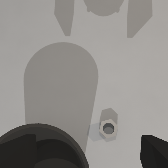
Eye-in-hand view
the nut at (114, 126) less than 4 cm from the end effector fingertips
No.
